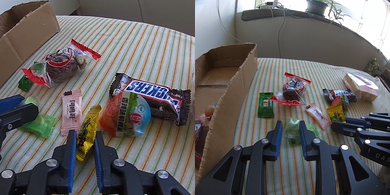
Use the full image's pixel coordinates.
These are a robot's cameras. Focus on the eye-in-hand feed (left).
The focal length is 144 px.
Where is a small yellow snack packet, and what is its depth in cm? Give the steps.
Pixel: (88, 124)
Opposite edges: (80, 161), (93, 106)
Size in the image = sqrt((93 - 80)**2 + (161 - 106)**2) = 57 px
Actual size ~ 4.7 cm
Depth = focal length * actual size / size in the image = 144 * 4.7 / 57 = 11.9 cm
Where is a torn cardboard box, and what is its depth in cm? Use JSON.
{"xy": [7, 56], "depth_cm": 18.0}
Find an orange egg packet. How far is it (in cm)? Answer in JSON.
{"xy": [125, 114], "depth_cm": 11.4}
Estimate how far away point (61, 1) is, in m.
0.503
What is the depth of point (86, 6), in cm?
57.9
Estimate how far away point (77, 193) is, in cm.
10.1
